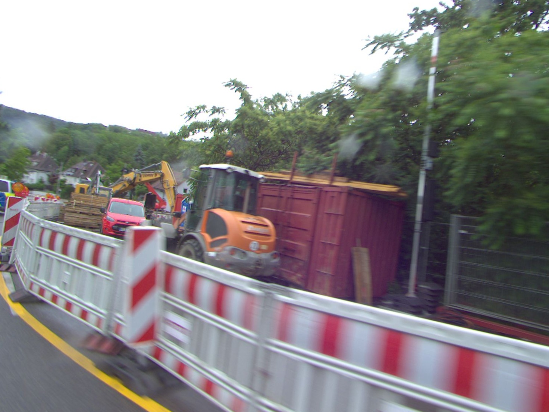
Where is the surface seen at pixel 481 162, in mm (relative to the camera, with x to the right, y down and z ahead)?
(3783, -771, 6451)

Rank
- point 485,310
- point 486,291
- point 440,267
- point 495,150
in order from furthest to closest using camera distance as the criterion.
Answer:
point 440,267 > point 486,291 > point 495,150 > point 485,310

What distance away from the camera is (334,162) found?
340 inches

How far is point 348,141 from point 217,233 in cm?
357

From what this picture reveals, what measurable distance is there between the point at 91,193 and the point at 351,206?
2150 cm

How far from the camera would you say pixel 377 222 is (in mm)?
8169

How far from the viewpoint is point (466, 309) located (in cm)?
692

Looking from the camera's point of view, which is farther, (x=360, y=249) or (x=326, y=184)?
(x=326, y=184)

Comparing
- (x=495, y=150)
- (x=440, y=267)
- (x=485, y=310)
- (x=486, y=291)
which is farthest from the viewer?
(x=440, y=267)

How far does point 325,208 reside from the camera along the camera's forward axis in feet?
26.1

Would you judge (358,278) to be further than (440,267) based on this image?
No

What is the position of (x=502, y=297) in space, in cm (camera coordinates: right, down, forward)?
(488, 189, 743)

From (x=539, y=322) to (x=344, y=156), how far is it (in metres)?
5.14

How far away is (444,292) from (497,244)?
1.71m

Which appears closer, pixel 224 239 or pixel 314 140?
pixel 224 239

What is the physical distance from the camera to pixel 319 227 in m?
7.99

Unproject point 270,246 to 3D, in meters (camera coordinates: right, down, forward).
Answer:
(-0.07, 0.84, 7.86)

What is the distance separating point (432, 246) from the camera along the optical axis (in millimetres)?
8844

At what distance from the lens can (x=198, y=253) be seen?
767cm

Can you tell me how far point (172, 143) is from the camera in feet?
48.5

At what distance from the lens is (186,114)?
13670 mm

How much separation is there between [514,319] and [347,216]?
11.9ft

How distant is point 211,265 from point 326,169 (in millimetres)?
3886
